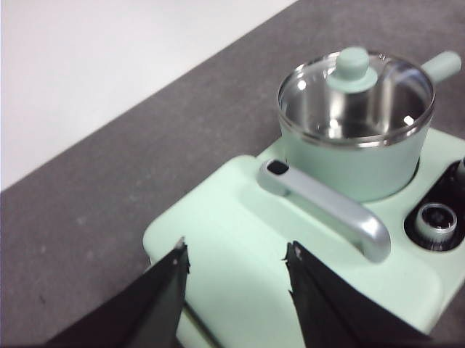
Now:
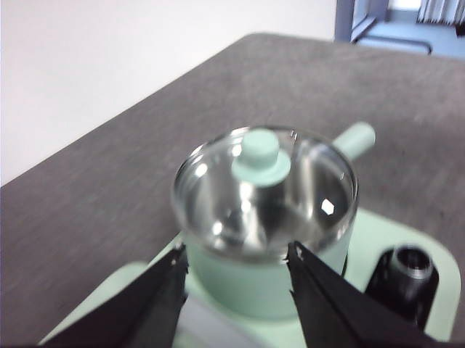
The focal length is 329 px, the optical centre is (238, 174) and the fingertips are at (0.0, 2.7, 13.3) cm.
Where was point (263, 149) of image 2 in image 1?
[356, 61]
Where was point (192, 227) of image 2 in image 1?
[294, 121]
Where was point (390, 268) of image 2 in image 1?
[456, 174]
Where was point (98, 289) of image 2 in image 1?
[216, 173]
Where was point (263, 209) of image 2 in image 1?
[347, 128]
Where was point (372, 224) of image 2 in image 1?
[445, 140]
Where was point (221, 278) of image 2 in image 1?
[314, 160]
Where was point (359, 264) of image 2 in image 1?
[428, 170]
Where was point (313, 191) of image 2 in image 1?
[391, 110]
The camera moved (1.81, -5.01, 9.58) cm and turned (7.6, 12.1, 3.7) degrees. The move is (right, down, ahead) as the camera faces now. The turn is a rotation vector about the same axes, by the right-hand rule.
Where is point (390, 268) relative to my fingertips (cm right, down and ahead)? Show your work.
Match in image 1: (456, 174)
Lens distortion: small
Corrected for the turn = (456, 174) rotated by (-7.6, -12.1, -3.7) degrees = (369, 205)
Shift in y = 205 - 268 = -63 px
Pixels from centre = 205 - 174 = 31 px
Depth = (focal length * move down - pixels from centre * move ahead) / shift = (329 * (-5.01) - 31 * 9.58) / (-63) = (-1648.29 - 296.98) / (-63) = -1945.27 / (-63) = 30.9 cm
Right of the camera = (x - centre x) * depth / focal length = (390 - 238) * 30.9 / 329 = 14.3 cm
Down from the camera = (y - centre y) * depth / focal length = (268 - 174) * 30.9 / 329 = 8.8 cm
Offset = (right, down, depth) - fingertips = (14.3, 8.8, 30.9) - (0.0, 2.7, 13.3) = (14.3, 6.1, 17.6) cm
If I closed now, would that point be between the fingertips? no
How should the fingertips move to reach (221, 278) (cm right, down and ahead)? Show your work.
Match in image 1: (314, 160)
Lens distortion: small
Corrected for the turn = (314, 160) rotated by (-7.6, -12.1, -3.7) degrees = (244, 201)
Shift in y = 201 - 278 = -77 px
Pixels from centre = 201 - 174 = 27 px
Depth = (focal length * move down - pixels from centre * move ahead) / shift = (329 * (-5.01) - 27 * 9.58) / (-77) = (-1648.29 - 258.66) / (-77) = -1906.95 / (-77) = 24.8 cm
Right of the camera = (x - centre x) * depth / focal length = (221 - 238) * 24.8 / 329 = -1.3 cm
Down from the camera = (y - centre y) * depth / focal length = (278 - 174) * 24.8 / 329 = 7.8 cm
Offset = (right, down, depth) - fingertips = (-1.3, 7.8, 24.8) - (0.0, 2.7, 13.3) = (-1.3, 5.1, 11.5) cm
If I closed now, would that point be between the fingertips? no
